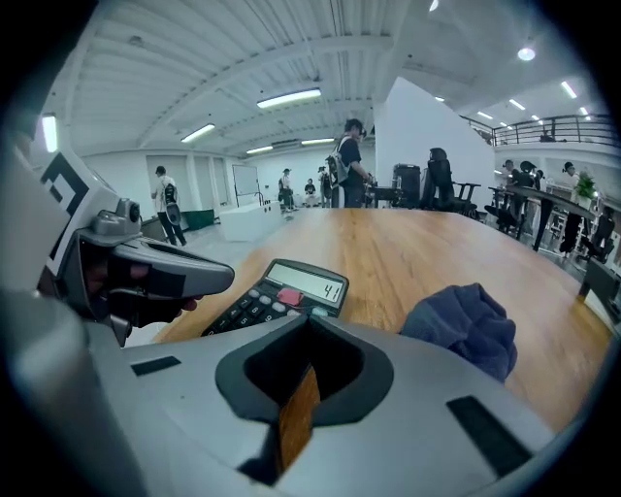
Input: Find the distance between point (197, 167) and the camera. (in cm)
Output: 428.9
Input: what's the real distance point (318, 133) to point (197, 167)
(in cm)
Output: 461.8
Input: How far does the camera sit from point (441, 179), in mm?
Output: 1392
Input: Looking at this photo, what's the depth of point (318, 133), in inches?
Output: 169.7
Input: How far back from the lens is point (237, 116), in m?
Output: 2.754
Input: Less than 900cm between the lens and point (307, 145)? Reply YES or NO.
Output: YES.
